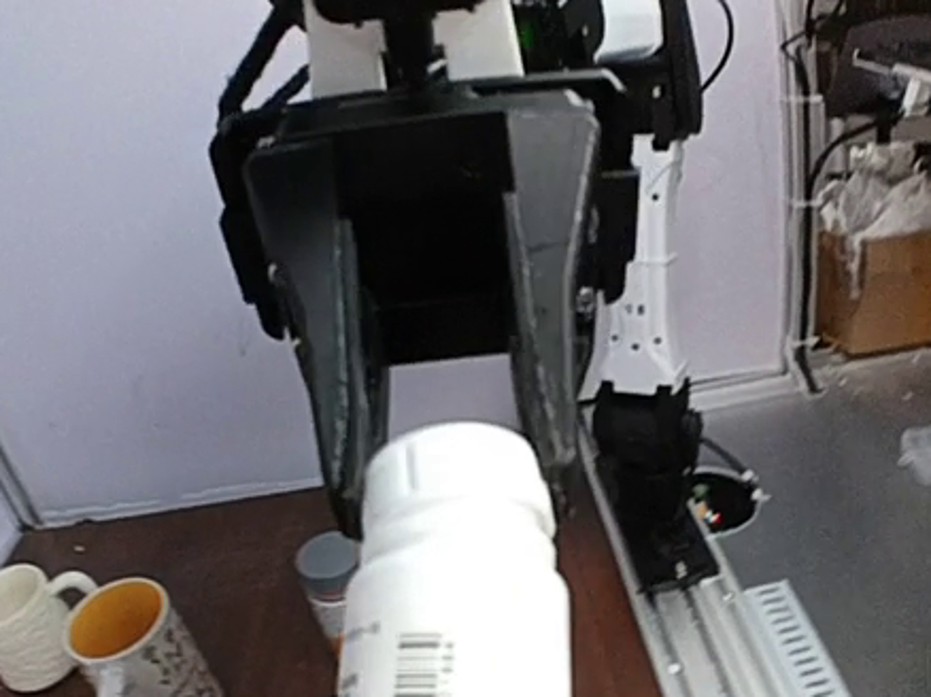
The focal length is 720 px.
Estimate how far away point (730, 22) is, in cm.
57.8
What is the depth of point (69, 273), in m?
0.724
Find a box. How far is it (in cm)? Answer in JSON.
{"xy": [912, 296], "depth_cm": 75.5}
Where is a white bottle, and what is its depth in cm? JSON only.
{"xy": [453, 678], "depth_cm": 8.1}
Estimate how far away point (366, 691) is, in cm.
8.3
